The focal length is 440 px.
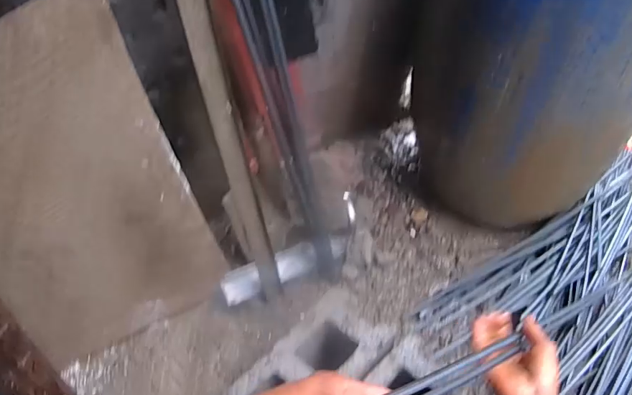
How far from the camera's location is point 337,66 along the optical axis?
868mm

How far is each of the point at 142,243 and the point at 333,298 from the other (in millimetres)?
314

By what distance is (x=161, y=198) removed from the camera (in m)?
0.65

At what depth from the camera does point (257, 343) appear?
77.8cm

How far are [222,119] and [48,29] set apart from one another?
0.851ft

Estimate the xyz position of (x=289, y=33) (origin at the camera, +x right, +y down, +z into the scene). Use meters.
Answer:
(-0.047, -0.292, 0.748)

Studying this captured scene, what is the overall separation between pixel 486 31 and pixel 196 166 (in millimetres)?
558

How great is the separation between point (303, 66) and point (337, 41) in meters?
0.08

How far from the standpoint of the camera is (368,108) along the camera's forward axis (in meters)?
1.04

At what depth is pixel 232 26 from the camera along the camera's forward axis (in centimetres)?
57.0

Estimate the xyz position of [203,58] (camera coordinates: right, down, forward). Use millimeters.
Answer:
(-128, -160, 479)

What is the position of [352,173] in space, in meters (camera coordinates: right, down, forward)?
(0.083, -0.055, 1.021)

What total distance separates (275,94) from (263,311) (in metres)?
0.41

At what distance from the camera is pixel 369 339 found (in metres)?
0.60

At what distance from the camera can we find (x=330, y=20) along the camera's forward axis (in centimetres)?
76.2

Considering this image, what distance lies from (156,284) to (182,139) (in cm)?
25.7

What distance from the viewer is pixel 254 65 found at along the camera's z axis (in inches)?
23.99

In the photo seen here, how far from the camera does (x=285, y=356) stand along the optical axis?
0.59m
